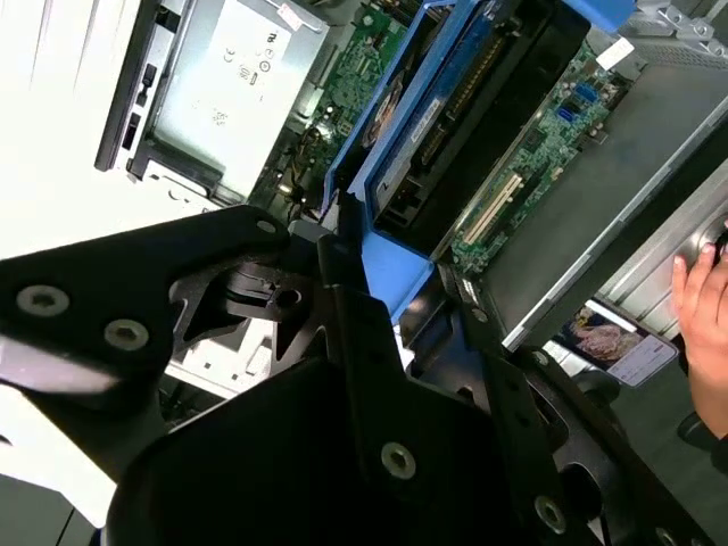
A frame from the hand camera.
1. How far into the scene is the spot at pixel (630, 113), counting from the camera?
Roughly 394 millimeters from the viewpoint.
2. How far into the scene is the spot at pixel (41, 388), counting from the camera?
Roughly 62 millimeters from the viewpoint.
3. How far into the scene is the disk seen at (455, 114), counting from the camera?
Roughly 132 millimeters from the viewpoint.
4. How far into the scene is the spot at pixel (653, 423), counting from the camera?
Roughly 1728 millimeters from the viewpoint.
